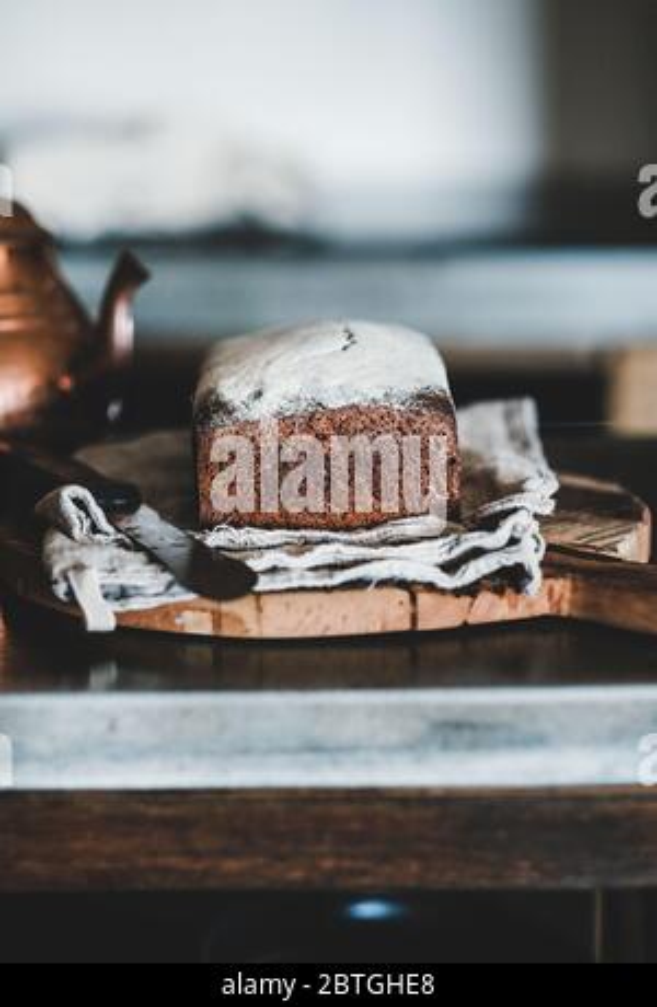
the white linen napkin camera depth: 892 millimeters
